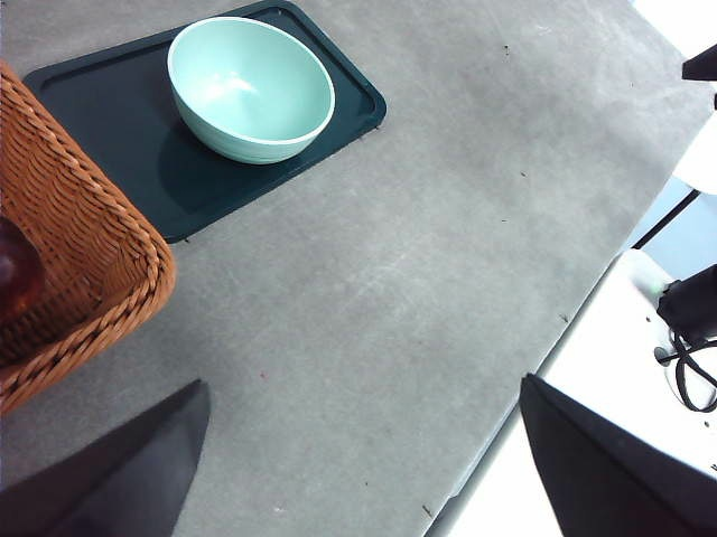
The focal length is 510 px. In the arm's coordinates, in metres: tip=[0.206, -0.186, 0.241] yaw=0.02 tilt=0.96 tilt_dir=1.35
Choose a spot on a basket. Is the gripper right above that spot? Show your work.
Basket: pixel (108, 262)
Spot straight below the gripper: (251, 509)
Offset right in the picture: about -0.103 m
Offset up in the picture: about 0.123 m
Picture right, in the arm's axes = (cos(yaw), sin(yaw)) = (cos(0.02), sin(0.02)) = (1.000, 0.020)
Picture up, in the arm's axes = (-sin(yaw), cos(yaw)) = (-0.020, 1.000)
Move = offset right * picture right + offset up * picture up = -0.103 * (1.000, 0.020) + 0.123 * (-0.020, 1.000) = (-0.105, 0.121) m
Target = tip + move = (0.206, -0.186) + (-0.105, 0.121) = (0.101, -0.065) m
Length of the move = sqrt((-0.105)^2 + 0.121^2) = 0.160 m
Lined up (within 0.02 m)? 0.160 >= 0.02, so no
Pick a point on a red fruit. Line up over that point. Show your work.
Red fruit: pixel (20, 265)
Spot straight below the gripper: (251, 509)
Offset right in the picture: about -0.136 m
Offset up in the picture: about 0.099 m
Picture right, in the arm's axes = (cos(yaw), sin(yaw)) = (cos(0.02), sin(0.02)) = (1.000, 0.020)
Picture up, in the arm's axes = (-sin(yaw), cos(yaw)) = (-0.020, 1.000)
Move = offset right * picture right + offset up * picture up = -0.136 * (1.000, 0.020) + 0.099 * (-0.020, 1.000) = (-0.138, 0.096) m
Target = tip + move = (0.206, -0.186) + (-0.138, 0.096) = (0.068, -0.090) m
Length of the move = sqrt((-0.138)^2 + 0.096^2) = 0.168 m
Already lined up (within 0.02 m)? 0.168 >= 0.02, so no
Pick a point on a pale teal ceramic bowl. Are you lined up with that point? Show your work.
Pale teal ceramic bowl: pixel (254, 97)
Spot straight below the gripper: (251, 509)
Offset right in the picture: about -0.037 m
Offset up in the picture: about 0.312 m
Picture right, in the arm's axes = (cos(yaw), sin(yaw)) = (cos(0.02), sin(0.02)) = (1.000, 0.020)
Picture up, in the arm's axes = (-sin(yaw), cos(yaw)) = (-0.020, 1.000)
Move = offset right * picture right + offset up * picture up = -0.037 * (1.000, 0.020) + 0.312 * (-0.020, 1.000) = (-0.043, 0.311) m
Target = tip + move = (0.206, -0.186) + (-0.043, 0.311) = (0.163, 0.125) m
Length of the move = sqrt((-0.043)^2 + 0.311^2) = 0.314 m
Lined up (within 0.02 m)? 0.314 >= 0.02, so no
